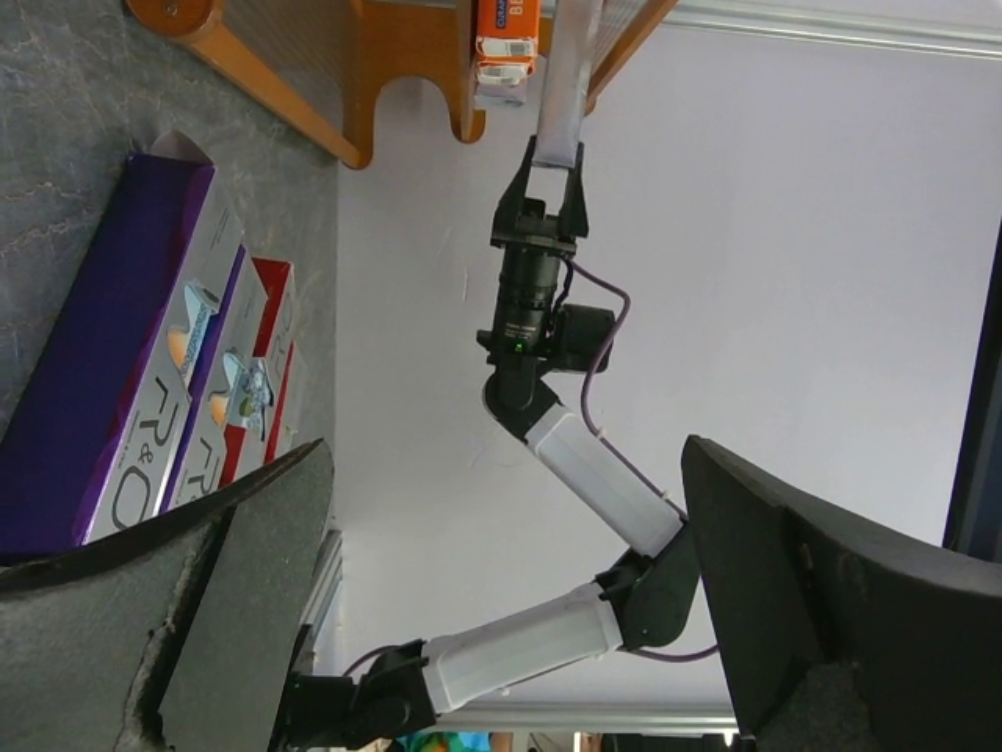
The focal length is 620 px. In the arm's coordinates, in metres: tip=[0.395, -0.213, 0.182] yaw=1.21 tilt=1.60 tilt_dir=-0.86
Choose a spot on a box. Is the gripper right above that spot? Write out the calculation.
Box: at (91, 439)
Where the gripper would land: left of the picture
Error right in the picture ≈ -0.081 m (measured parallel to the ground, though from here the point appears right of the landing spot)
Error up in the picture ≈ -0.010 m
Picture right, in the arm's axes = (cos(yaw), sin(yaw)) = (cos(1.21), sin(1.21)) = (0.353, 0.936)
Picture up, in the arm's axes = (-sin(yaw), cos(yaw)) = (-0.936, 0.353)
Move = error right × picture right + error up × picture up = -0.081 × (0.353, 0.936) + (-0.010) × (-0.936, 0.353) = (-0.019, -0.079) m
Goal = tip + move = (0.395, -0.213) + (-0.019, -0.079) = (0.376, -0.292) m
Length of the move = √((-0.019)² + (-0.079)²) = 0.081 m
Lined up (within 0.02 m)? 0.081 ≥ 0.02, so no
